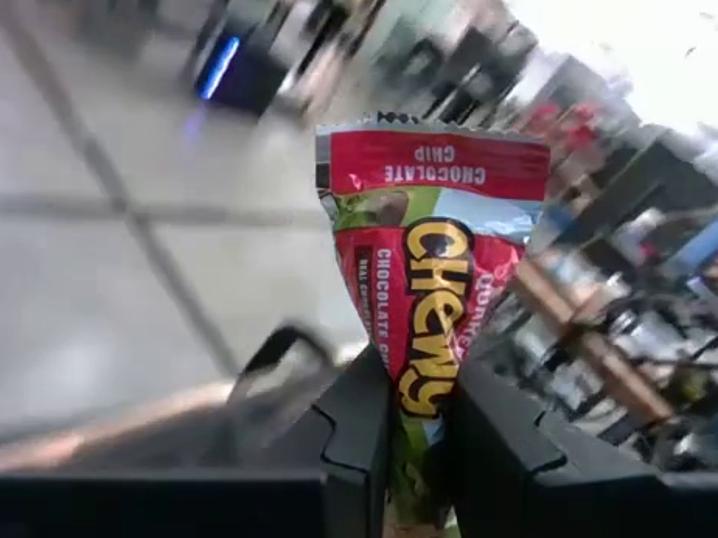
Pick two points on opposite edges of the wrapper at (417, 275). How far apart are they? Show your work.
Real size ~ 6.8 cm
Opposite edges: (390, 503), (436, 127)
Size in the image = sqrt((436 - 390)**2 + (503 - 127)**2) = 379 px
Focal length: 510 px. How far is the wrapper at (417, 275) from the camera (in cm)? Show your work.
Distance from the camera = focal length * real size / size in the image = 510 * 6.8 / 379 = 9.2 cm
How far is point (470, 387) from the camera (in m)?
0.082
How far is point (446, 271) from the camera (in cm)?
8.7
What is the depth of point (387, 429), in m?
0.081
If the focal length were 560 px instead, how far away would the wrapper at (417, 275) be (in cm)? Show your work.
Distance from the camera = focal length * real size / size in the image = 560 * 6.8 / 379 = 10.0 cm
